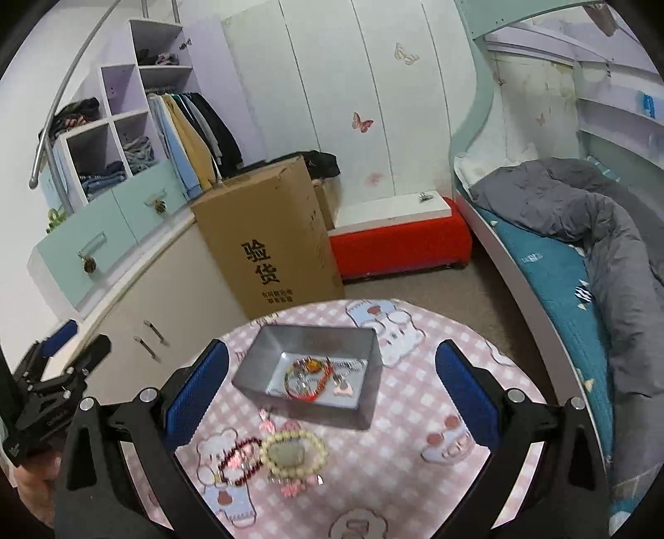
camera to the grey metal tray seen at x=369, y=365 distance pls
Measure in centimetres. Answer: 23.1 centimetres.
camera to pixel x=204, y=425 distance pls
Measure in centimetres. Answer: 26.9 centimetres.
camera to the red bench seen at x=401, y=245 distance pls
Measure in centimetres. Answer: 131.3 centimetres.
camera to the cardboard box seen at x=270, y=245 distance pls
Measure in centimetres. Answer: 98.7 centimetres.
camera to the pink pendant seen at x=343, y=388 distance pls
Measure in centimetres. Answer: 27.6 centimetres.
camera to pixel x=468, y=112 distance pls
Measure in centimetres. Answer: 112.7 centimetres.
